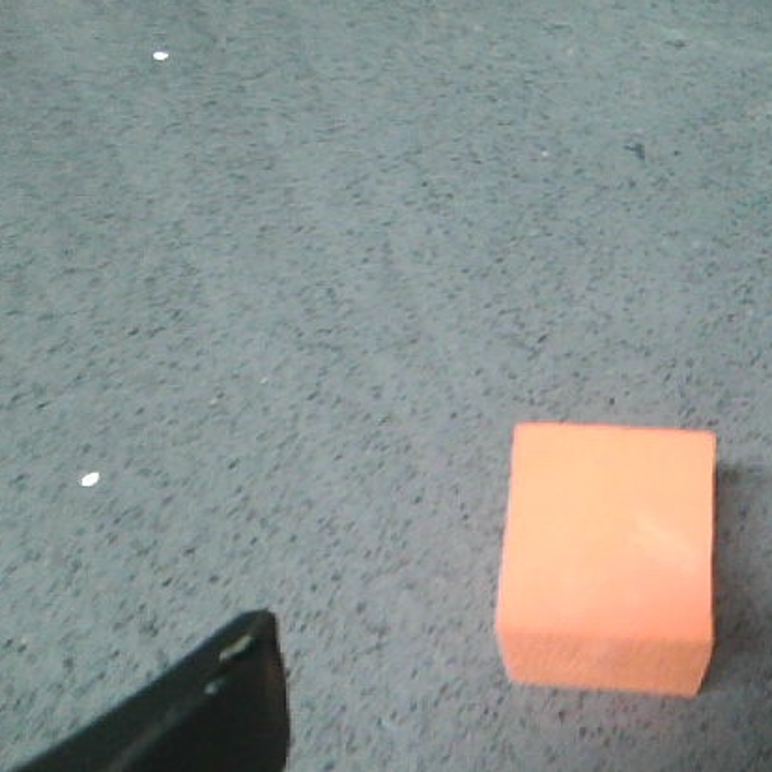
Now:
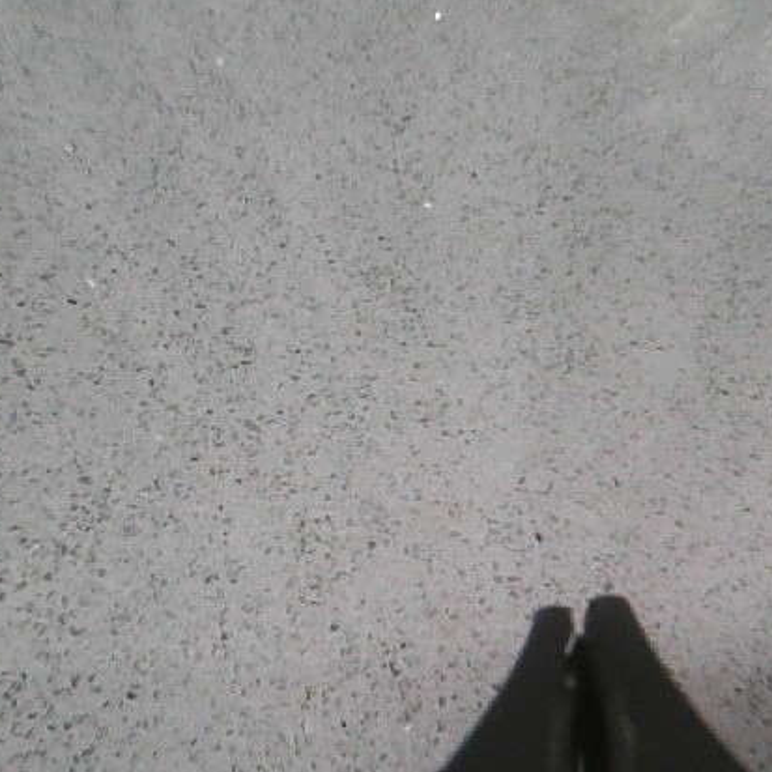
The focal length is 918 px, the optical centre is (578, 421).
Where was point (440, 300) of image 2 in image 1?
hidden
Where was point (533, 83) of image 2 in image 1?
[673, 280]
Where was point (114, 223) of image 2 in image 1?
[254, 482]
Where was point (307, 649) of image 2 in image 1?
out of view
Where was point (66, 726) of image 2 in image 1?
out of view
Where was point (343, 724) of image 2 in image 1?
out of view
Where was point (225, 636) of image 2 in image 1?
out of view
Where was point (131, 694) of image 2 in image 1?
out of view
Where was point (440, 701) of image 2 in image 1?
out of view
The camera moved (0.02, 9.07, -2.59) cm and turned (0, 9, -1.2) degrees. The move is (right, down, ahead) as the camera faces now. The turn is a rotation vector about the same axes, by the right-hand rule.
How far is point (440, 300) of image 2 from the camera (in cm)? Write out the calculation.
Same point in image 1: hidden, so can't triangulate
Depth by eye ≈ 33.9 cm
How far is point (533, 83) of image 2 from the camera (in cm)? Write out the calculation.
Same point in image 1: (673, 280)
Lens distortion: small
With the camera's turn undone = (673, 280) rotated by (0, -9, 1.2) degrees = (531, 281)
Shift in y = 281 − 83 = 198 px
Pixels from centre = 281 − 421 = -140 px
Depth = (focal length × move down − pixels from centre × move ahead) ÷ shift = (918 × 9.07 − (-140) × (-2.59)) ÷ 198 = (8326.26 − 362.6) ÷ 198 = 7963.66 ÷ 198 = 40.2 cm
